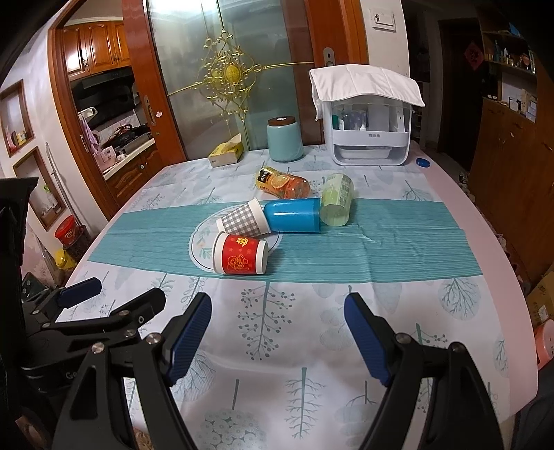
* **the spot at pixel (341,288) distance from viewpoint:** 30.3 centimeters
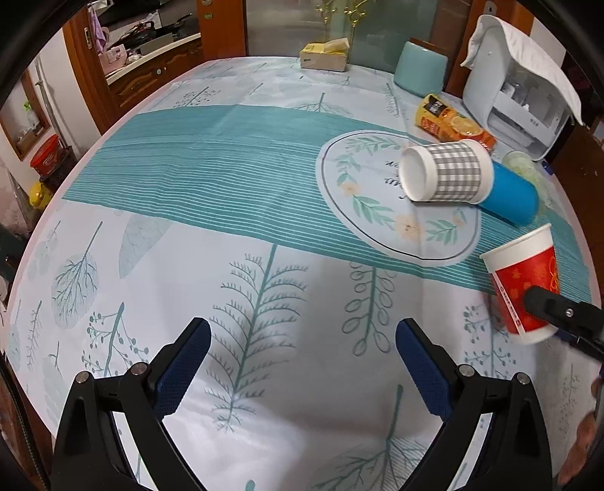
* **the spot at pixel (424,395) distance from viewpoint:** 7.3 centimeters
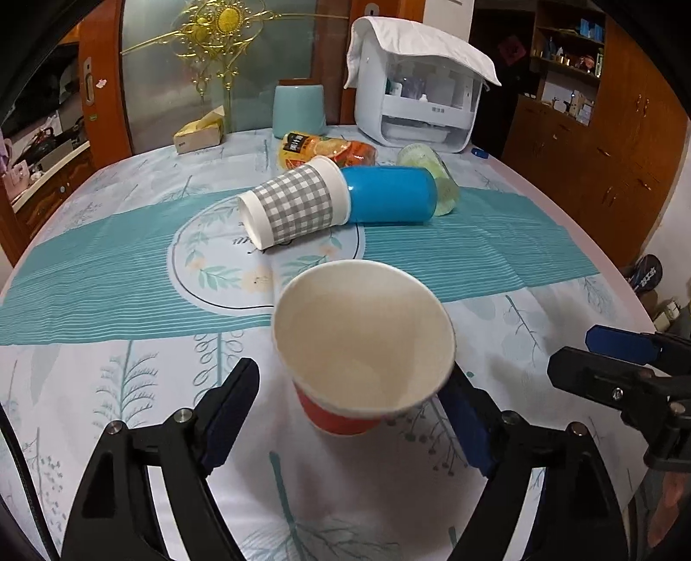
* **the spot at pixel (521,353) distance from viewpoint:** 18.2 centimeters
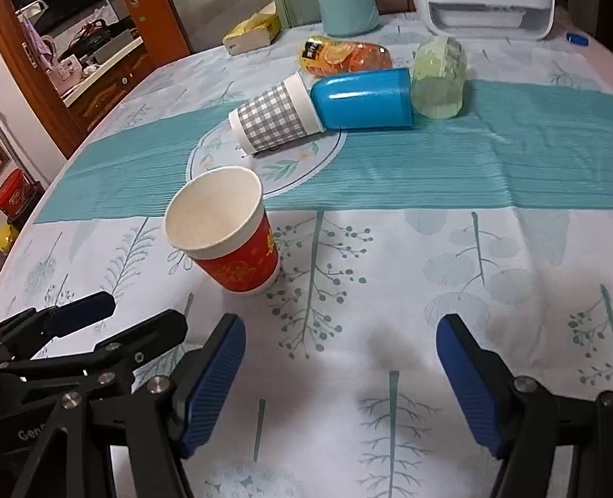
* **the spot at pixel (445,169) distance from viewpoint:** 26.8 centimeters
